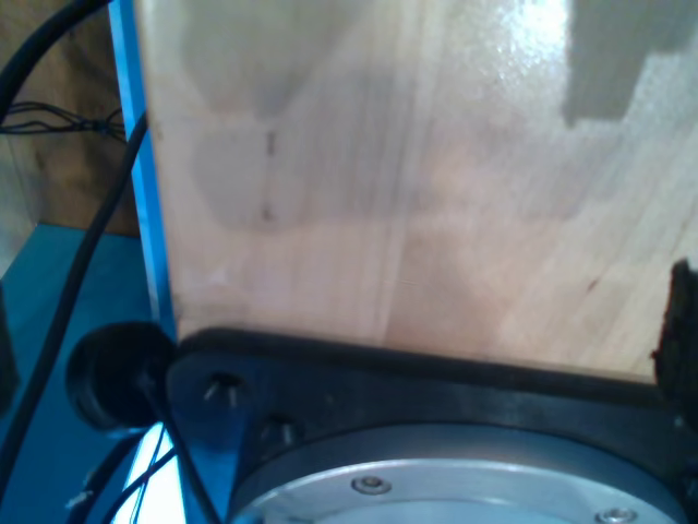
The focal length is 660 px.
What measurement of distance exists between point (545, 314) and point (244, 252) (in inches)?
2.23

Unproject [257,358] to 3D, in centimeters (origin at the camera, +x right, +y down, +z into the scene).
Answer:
(-1.8, 1.8, 13.2)

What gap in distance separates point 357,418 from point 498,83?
7.7cm

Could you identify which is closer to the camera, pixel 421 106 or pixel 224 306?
pixel 421 106

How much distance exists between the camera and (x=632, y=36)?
3.49 inches

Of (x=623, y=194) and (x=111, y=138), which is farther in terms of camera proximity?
(x=111, y=138)

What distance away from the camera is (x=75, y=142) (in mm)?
1071

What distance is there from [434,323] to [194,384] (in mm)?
52

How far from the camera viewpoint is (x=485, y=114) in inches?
3.86

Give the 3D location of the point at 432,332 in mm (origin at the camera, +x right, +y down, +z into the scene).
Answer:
(17, 13, 130)

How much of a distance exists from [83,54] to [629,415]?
99.5 cm

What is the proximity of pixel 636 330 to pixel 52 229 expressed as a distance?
124.3 cm

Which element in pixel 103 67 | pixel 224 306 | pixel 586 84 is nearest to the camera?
pixel 586 84

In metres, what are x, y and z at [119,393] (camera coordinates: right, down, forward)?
(-0.049, 0.027, 0.143)

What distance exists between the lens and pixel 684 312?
0.401 ft

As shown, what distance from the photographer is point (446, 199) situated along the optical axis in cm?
10.9

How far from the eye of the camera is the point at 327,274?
0.401ft

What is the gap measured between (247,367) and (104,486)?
107 millimetres

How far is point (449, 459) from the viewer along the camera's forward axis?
0.440 feet

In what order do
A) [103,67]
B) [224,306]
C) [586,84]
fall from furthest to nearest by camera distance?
[103,67] → [224,306] → [586,84]

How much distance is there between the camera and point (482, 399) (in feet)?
0.436

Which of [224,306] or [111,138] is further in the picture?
[111,138]

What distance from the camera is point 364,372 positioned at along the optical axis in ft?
0.431
